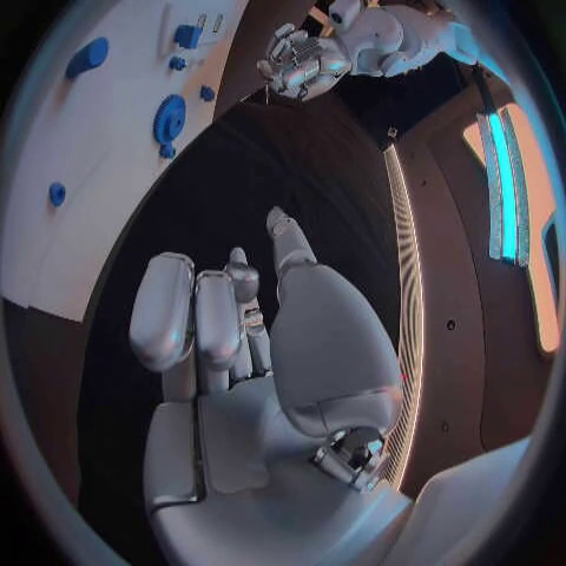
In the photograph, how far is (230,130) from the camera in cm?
65.9

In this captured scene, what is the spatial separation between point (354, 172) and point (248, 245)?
120.2 centimetres

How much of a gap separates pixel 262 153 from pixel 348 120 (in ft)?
5.545

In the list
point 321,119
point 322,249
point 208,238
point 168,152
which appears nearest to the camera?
point 168,152

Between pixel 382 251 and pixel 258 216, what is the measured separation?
1066mm

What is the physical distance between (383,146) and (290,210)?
249.9 centimetres

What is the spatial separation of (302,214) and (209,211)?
46.0 cm

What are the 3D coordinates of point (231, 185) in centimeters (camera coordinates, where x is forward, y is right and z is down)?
(61.7, -20.4, -33.3)

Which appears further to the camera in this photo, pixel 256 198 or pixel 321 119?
pixel 321 119

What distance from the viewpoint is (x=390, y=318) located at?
103.8 cm

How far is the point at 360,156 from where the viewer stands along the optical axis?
54.63 inches

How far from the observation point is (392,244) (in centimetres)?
128.5

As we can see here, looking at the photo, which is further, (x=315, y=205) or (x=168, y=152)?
(x=315, y=205)

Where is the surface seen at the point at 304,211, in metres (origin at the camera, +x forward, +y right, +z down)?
(0.801, 0.135, -0.300)

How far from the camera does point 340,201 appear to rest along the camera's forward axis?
38.89 inches

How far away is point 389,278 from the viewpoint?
1127 millimetres

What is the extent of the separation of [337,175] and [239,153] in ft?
2.489

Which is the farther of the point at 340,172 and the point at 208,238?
the point at 340,172

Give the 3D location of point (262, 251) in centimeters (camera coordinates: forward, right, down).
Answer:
(63.4, -6.8, -9.9)

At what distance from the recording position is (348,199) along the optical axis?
41.12 inches

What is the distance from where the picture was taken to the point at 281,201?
73.8 cm

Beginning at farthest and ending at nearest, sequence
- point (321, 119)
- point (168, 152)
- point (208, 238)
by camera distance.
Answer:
point (321, 119) → point (208, 238) → point (168, 152)

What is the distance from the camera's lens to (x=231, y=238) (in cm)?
58.2
